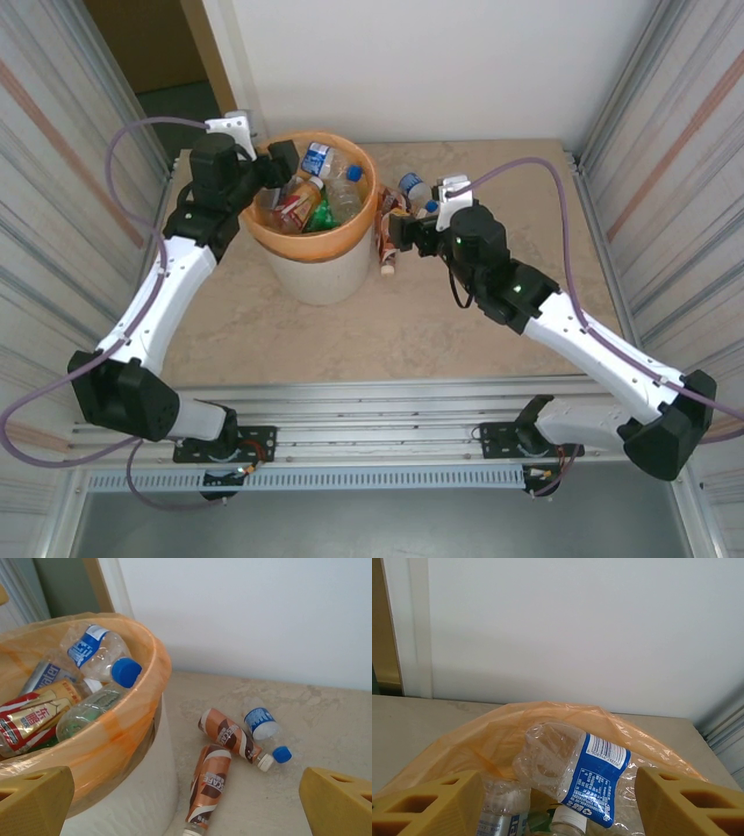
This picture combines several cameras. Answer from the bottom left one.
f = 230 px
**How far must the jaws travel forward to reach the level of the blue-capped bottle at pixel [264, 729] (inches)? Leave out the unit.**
12.2

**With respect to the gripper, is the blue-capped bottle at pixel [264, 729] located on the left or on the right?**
right

